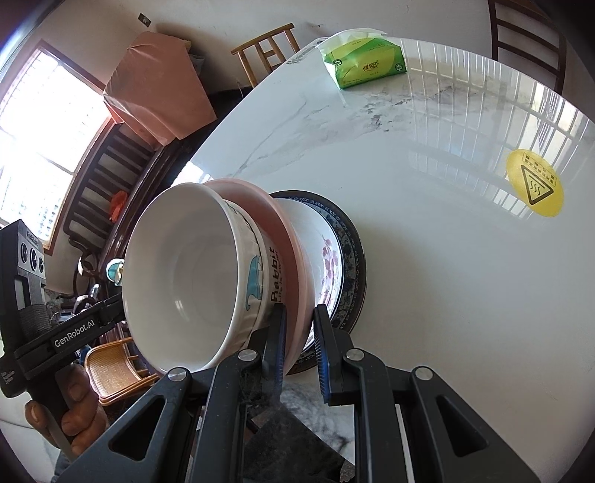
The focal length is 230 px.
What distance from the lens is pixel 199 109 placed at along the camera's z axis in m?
1.589

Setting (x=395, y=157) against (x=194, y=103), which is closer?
(x=395, y=157)

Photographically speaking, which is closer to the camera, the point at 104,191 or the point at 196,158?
the point at 196,158

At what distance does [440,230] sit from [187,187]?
8.54 inches

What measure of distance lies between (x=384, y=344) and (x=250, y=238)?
15.4 centimetres

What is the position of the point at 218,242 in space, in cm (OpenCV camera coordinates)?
(-5.5, -0.7, 15.6)

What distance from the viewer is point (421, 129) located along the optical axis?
0.752ft

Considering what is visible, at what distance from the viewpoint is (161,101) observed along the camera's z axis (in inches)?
52.17

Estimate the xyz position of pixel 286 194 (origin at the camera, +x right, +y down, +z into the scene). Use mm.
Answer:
(-10, -62, 242)

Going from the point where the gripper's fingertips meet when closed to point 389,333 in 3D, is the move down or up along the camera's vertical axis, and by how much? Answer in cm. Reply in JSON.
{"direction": "down", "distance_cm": 3.6}

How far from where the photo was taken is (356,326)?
0.656 ft

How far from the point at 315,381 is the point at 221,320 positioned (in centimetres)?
11.5

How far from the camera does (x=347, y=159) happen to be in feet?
0.860

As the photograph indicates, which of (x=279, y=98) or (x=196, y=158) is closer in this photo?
(x=279, y=98)

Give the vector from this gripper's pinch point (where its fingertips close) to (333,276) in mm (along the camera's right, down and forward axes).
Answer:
(30, -16, 65)

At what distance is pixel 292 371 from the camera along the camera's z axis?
7.23 inches

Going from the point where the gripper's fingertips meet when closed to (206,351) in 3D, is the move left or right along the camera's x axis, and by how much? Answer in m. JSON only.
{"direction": "left", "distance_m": 0.063}

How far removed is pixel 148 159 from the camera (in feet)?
6.533

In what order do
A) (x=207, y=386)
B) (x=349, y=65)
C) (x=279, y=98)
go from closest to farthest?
(x=207, y=386) → (x=349, y=65) → (x=279, y=98)

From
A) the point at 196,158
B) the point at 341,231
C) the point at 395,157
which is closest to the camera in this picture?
the point at 341,231

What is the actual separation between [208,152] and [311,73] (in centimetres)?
27.6

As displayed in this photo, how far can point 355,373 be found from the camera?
2.77 inches

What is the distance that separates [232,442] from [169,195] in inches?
5.56

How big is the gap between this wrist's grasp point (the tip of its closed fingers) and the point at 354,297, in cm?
6.6

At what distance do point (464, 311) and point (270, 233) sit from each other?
178 mm

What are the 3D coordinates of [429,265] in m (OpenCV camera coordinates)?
(0.123, 0.012, 0.186)

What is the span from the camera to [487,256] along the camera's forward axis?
0.160 meters
